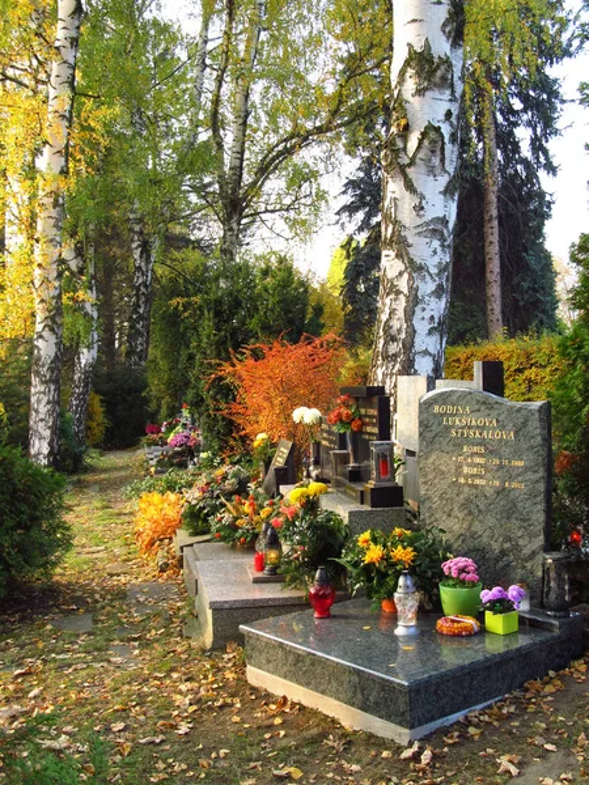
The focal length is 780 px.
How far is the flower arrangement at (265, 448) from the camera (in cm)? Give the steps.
Edges: (263, 432), (263, 462)
Actual span ≈ 32.8 cm
Span in the image = 462 − 432 = 30 px
Distance = focal length × actual span ÷ span in the image = 780 × 32.8 ÷ 30 = 852.8 cm
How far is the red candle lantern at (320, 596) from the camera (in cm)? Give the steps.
Edges: (317, 569), (329, 617)
Actual span ≈ 29.7 cm
Span in the image = √((329 − 317)² + (617 − 569)²) = 49 px
Distance = focal length × actual span ÷ span in the image = 780 × 29.7 ÷ 49 = 472.8 cm
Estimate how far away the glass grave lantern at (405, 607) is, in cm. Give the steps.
Edges: (406, 570), (406, 637)
Actual span ≈ 37.6 cm
Span in the image = 637 − 570 = 67 px
Distance = focal length × actual span ÷ span in the image = 780 × 37.6 ÷ 67 = 437.7 cm
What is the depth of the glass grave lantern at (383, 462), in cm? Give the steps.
Edges: (381, 440), (382, 483)
Actual span ≈ 31.4 cm
Span in the image = √((382 − 381)² + (483 − 440)²) = 43 px
Distance = focal length × actual span ÷ span in the image = 780 × 31.4 ÷ 43 = 569.6 cm
